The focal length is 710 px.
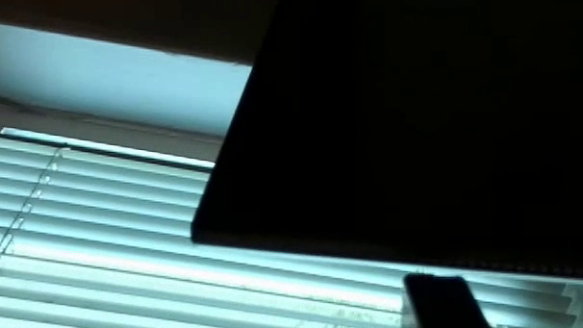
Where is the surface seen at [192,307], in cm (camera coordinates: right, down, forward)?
(-7.2, 10.5, 50.9)

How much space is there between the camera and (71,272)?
1.698 feet

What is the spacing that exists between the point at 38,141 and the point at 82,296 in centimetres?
21.1

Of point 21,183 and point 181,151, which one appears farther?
point 181,151

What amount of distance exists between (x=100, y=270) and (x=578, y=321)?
1.223 ft

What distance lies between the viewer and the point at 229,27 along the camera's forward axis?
2.746 ft

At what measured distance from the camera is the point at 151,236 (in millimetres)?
563

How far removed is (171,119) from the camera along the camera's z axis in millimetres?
732

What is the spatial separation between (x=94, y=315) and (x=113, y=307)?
14 millimetres

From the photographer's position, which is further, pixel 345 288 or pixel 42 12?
pixel 42 12

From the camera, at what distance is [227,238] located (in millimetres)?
177

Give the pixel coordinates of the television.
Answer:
(577, 113)

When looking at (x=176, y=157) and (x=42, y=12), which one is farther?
(x=42, y=12)

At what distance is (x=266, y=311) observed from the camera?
1.688 ft

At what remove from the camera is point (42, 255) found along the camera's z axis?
1.731 feet

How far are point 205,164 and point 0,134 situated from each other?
184 millimetres

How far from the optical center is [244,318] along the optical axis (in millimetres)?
505

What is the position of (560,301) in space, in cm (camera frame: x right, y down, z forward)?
(22.1, 11.3, 56.7)
